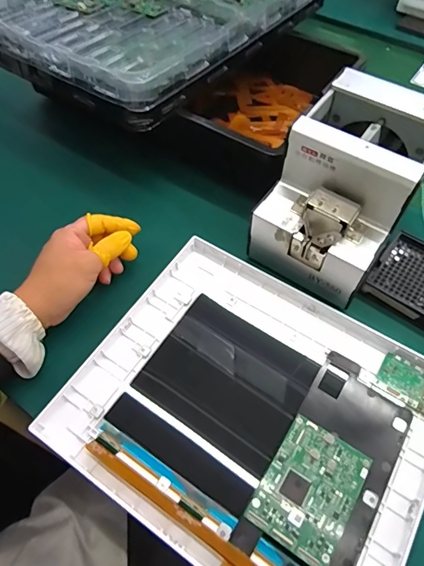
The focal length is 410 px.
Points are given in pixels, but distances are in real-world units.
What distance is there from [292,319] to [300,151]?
6.62 inches

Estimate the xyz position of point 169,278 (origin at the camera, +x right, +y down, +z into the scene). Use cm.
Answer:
(-4.8, -0.6, 45.9)

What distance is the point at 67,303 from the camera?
1.355 feet

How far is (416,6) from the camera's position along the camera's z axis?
0.791 metres

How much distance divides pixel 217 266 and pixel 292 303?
0.310 ft

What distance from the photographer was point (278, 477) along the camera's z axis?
1.124 feet

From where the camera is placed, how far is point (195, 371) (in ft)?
5.196

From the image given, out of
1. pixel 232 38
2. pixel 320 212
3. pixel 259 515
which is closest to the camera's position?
pixel 259 515

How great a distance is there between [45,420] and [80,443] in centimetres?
4.1

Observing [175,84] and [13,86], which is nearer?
[175,84]

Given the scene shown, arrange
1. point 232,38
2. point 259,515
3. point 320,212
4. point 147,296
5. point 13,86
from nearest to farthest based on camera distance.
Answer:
1. point 259,515
2. point 320,212
3. point 147,296
4. point 232,38
5. point 13,86

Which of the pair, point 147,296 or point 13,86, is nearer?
point 147,296

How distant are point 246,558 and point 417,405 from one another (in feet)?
0.664

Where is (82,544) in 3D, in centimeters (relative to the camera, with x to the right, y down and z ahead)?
(-15.2, 30.7, 48.6)

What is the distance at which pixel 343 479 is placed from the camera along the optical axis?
0.343 meters

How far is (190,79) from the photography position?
490mm

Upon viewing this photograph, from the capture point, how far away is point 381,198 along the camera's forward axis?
40.3 cm

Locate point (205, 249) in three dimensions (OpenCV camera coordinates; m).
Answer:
(-0.007, -0.039, 0.475)

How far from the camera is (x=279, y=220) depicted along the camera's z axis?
409 mm

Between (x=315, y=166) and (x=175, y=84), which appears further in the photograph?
(x=175, y=84)

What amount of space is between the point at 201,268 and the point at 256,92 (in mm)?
368

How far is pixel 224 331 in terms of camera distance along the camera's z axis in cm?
134.5

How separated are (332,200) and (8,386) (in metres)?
0.357
